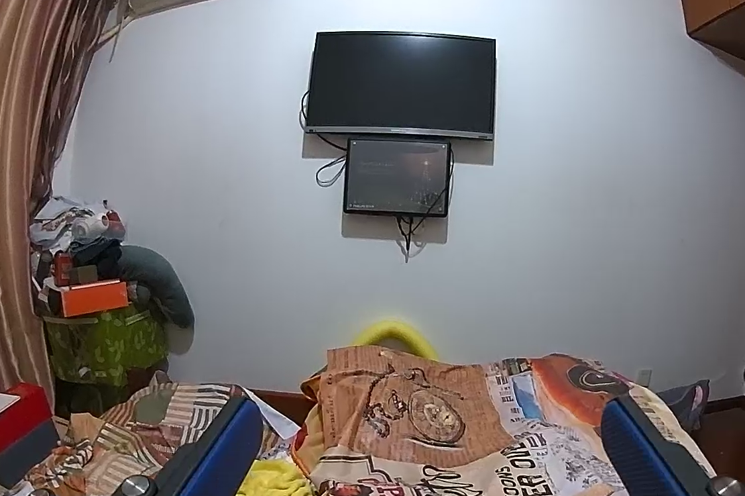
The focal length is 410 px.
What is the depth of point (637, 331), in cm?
176.8
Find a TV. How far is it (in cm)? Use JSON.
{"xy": [400, 83], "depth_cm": 145.7}
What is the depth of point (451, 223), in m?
1.628
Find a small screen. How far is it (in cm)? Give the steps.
Location: (397, 177)
Edges: (345, 175), (448, 179)
Span in pixels = sqrt((448 - 345)^2 + (179 - 175)^2) = 103 px
True span: about 39.6 cm
Depth = focal length * true span / span in pixels = 410 * 39.6 / 103 = 157.6 cm
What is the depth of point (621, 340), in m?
1.769
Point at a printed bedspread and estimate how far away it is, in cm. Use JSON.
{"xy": [496, 487], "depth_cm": 51.8}
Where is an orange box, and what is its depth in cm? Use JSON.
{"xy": [97, 298], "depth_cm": 110.8}
